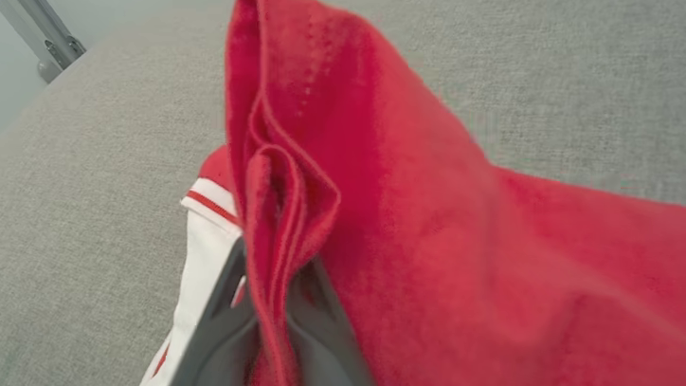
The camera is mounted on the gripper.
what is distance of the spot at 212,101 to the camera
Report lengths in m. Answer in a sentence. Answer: The distance from the camera to the spot at 212,101 is 0.323 m.
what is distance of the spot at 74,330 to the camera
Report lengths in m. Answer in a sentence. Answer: The distance from the camera to the spot at 74,330 is 0.227 m.
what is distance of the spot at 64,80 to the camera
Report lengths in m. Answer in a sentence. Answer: The distance from the camera to the spot at 64,80 is 0.480 m.
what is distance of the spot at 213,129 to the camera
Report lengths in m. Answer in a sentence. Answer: The distance from the camera to the spot at 213,129 is 0.298 m.
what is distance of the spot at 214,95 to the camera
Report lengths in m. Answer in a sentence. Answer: The distance from the camera to the spot at 214,95 is 0.327 m.
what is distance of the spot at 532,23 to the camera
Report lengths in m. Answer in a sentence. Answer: The distance from the camera to the spot at 532,23 is 0.278 m.
